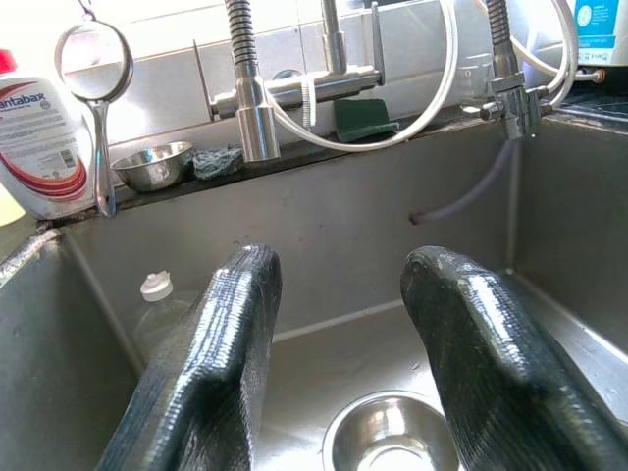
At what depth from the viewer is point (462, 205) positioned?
0.487 meters

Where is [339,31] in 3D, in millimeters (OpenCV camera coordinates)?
(22, -208, 398)

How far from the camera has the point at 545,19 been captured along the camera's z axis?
460 mm

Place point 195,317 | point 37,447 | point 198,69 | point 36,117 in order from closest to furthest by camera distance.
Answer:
point 195,317 < point 37,447 < point 36,117 < point 198,69

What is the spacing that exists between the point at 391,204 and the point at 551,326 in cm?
23.3

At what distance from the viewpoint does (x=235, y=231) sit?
436 millimetres

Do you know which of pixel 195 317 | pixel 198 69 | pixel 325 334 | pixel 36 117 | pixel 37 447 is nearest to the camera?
pixel 195 317

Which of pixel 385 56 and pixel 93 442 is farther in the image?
pixel 385 56

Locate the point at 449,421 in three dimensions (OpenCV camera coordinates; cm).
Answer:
(2.7, 3.7, 7.9)

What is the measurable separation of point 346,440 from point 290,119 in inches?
12.57

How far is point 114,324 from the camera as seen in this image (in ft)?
1.464

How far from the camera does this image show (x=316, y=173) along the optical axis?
430mm

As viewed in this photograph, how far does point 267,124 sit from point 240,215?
0.205 m

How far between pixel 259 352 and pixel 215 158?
0.368m

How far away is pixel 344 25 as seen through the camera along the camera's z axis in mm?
422

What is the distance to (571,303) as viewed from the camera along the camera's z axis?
17.59 inches

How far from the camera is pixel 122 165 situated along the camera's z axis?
41.5 cm

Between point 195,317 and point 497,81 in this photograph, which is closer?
point 195,317

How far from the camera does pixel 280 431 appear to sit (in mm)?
400

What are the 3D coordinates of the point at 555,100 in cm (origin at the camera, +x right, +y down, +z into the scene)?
(20.9, -11.9, 34.4)

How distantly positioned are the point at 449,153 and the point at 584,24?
0.194 m

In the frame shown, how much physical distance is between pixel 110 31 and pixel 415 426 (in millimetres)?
477

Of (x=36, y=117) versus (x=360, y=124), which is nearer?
(x=36, y=117)
